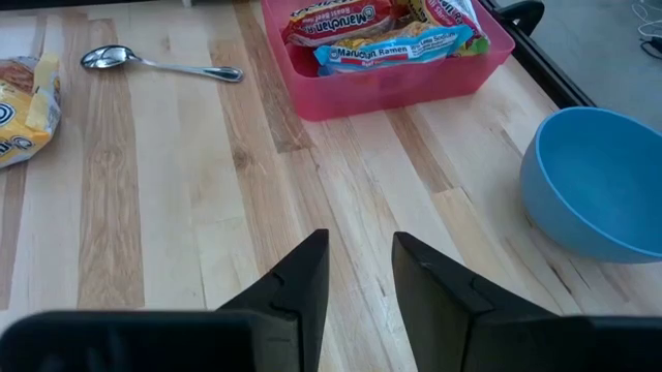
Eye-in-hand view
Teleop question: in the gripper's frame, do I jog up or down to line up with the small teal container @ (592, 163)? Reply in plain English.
Move down.
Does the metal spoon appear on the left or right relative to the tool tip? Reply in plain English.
Going by the photo, left.
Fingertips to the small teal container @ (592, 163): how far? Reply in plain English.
Estimated at 349 mm.
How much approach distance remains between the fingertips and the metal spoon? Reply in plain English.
About 304 mm.
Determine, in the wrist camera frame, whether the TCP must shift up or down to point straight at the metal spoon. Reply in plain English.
Go up.
